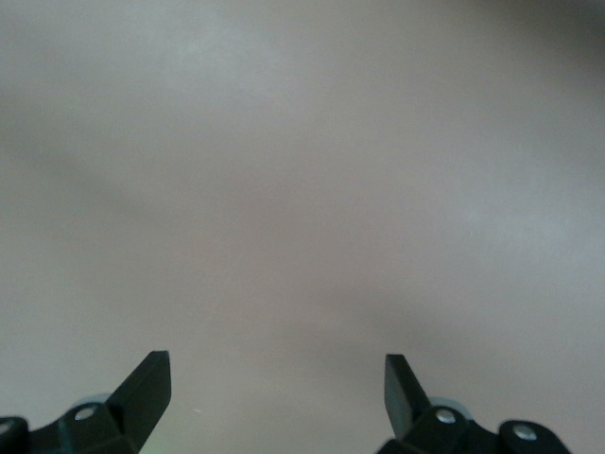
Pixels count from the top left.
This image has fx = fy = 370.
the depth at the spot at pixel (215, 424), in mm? 549 millimetres
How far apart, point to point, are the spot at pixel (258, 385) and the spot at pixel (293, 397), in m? 0.055 metres
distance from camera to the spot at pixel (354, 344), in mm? 523 millimetres
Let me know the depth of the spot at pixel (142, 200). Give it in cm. 50.0 centimetres
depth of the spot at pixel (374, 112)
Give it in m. 0.474 metres
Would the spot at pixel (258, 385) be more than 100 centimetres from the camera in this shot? no
